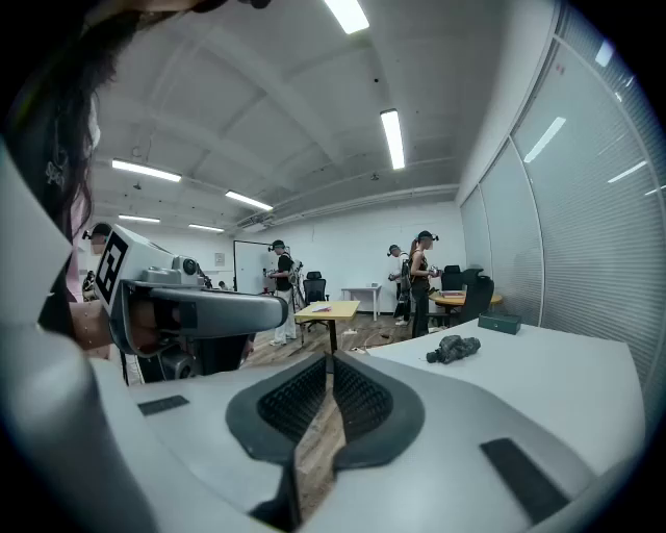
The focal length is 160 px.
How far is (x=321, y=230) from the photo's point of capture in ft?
13.97

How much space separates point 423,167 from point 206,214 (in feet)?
21.37

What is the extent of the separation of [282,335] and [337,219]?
310.7cm

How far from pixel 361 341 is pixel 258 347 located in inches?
62.71

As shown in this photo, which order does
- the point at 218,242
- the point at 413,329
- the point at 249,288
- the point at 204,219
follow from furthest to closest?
the point at 218,242 > the point at 204,219 > the point at 249,288 > the point at 413,329

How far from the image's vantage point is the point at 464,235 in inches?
102.07

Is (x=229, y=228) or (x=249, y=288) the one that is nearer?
(x=249, y=288)

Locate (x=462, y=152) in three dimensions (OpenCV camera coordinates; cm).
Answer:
(217.8, -200.7, 183.5)

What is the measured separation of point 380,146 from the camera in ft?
8.97

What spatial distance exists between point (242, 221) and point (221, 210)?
115.1 centimetres

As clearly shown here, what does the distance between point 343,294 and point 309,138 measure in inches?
139.04

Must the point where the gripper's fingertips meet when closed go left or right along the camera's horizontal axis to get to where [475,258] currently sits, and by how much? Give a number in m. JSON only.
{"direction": "right", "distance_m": 2.473}

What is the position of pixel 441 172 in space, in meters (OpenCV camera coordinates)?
(2.435, -2.230, 2.800)

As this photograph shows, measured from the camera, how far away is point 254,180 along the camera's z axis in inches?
138.22

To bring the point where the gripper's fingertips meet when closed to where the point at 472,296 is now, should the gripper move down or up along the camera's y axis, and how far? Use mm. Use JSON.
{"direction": "down", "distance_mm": 170}

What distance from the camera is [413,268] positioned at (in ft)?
6.10

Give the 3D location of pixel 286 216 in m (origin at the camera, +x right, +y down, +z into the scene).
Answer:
(-1.442, -1.680, 4.555)

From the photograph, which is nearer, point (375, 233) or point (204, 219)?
point (375, 233)

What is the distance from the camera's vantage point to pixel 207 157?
2361 millimetres

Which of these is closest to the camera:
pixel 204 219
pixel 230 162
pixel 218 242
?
pixel 230 162

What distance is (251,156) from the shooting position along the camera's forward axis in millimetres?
2716

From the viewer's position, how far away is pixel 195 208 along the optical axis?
4.04 m

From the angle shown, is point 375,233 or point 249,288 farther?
point 375,233

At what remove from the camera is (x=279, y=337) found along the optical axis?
2208mm

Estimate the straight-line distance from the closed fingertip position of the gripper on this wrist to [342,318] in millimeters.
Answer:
1324

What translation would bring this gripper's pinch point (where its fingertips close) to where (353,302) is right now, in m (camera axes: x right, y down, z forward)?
(0.242, 0.328, 1.761)

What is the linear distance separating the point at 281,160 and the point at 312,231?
6.577 feet
